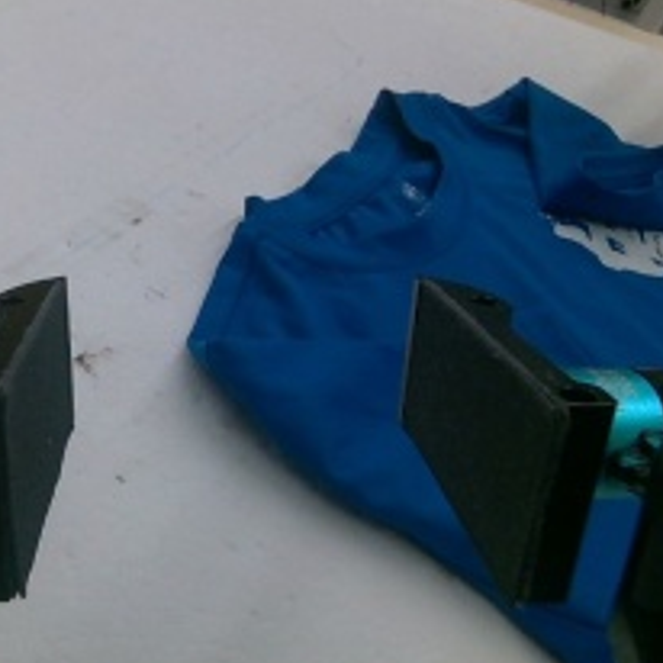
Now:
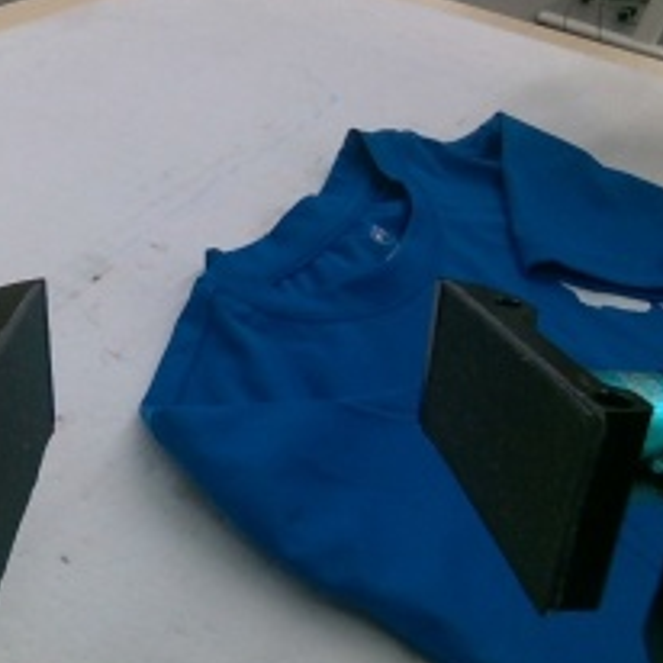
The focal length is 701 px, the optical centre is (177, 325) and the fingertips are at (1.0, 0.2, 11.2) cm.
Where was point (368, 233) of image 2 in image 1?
[400, 190]
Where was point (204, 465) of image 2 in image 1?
[253, 393]
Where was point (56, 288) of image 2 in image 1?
[97, 230]
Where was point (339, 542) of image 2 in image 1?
[383, 468]
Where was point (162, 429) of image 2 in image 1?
[211, 359]
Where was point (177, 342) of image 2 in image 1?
[219, 284]
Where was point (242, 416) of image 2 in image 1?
[287, 351]
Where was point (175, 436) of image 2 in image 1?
[225, 364]
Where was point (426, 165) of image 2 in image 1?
[454, 130]
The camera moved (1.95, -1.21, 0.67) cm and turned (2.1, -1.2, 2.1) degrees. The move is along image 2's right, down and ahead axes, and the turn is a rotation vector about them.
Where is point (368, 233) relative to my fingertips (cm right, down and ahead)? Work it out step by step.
In image 1: (400, 190)
Lens distortion: small
Corrected for the turn = (400, 190) rotated by (-2.1, 1.2, -2.1) degrees = (410, 207)
Parallax in x = 410 - 368 = 42 px
Pixels from centre = 410 - 177 = 233 px
Depth = (focal length * move right - pixels from centre * move ahead) / parallax = (701 * 1.95 - 233 * 0.67) / 42 = (1366.95 - 156.11) / 42 = 1210.84 / 42 = 28.8 cm
Right of the camera = (x - centre x) * depth / focal length = (368 - 177) * 28.8 / 701 = 7.8 cm
Down from the camera = (y - centre y) * depth / focal length = (233 - 325) * 28.8 / 701 = -3.8 cm
Offset = (right, down, depth) - fingertips = (7.8, -3.8, 28.8) - (1.0, 0.2, 11.2) = (6.8, -4.0, 17.6) cm
Would the fingertips close on that exact spot? no
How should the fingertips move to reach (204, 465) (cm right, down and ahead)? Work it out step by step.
In image 1: (253, 393)
Lens distortion: small
Corrected for the turn = (253, 393) rotated by (-2.1, 1.2, -2.1) degrees = (271, 416)
Parallax in x = 271 - 204 = 67 px
Pixels from centre = 271 - 177 = 94 px
Depth = (focal length * move right - pixels from centre * move ahead) / parallax = (701 * 1.95 - 94 * 0.67) / 67 = (1366.95 - 62.98) / 67 = 1303.97 / 67 = 19.5 cm
Right of the camera = (x - centre x) * depth / focal length = (204 - 177) * 19.5 / 701 = 0.8 cm
Down from the camera = (y - centre y) * depth / focal length = (465 - 325) * 19.5 / 701 = 3.9 cm
Offset = (right, down, depth) - fingertips = (0.8, 3.9, 19.5) - (1.0, 0.2, 11.2) = (-0.2, 3.7, 8.3) cm
Would the fingertips close on that exact spot? no
